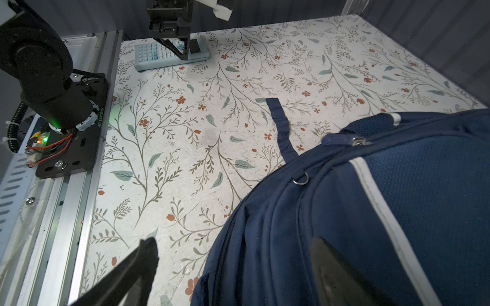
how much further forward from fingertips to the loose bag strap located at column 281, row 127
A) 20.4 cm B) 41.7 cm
A
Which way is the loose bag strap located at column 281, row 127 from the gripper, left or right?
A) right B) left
A
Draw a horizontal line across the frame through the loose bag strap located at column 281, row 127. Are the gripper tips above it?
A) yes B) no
B
